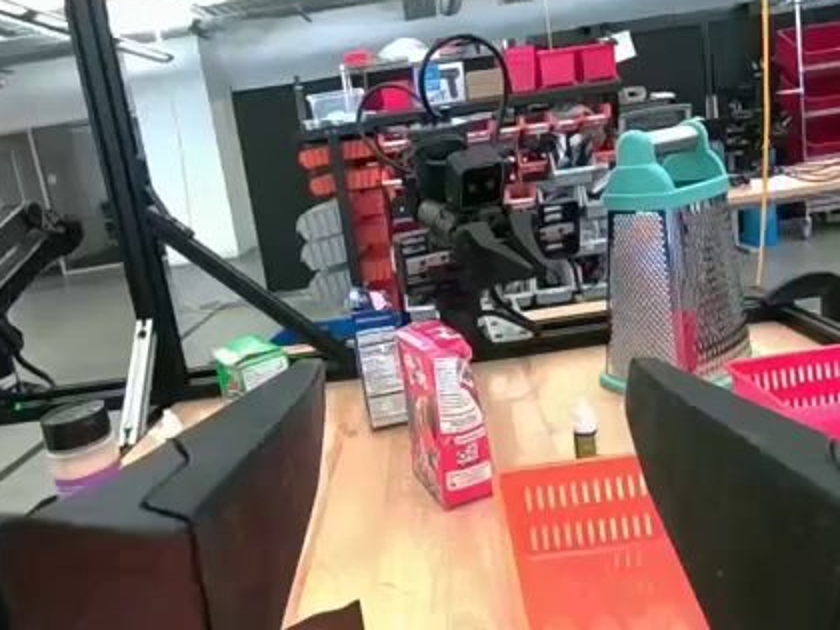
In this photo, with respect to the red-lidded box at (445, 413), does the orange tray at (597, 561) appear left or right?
right
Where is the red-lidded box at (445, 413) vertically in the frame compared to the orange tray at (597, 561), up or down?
up
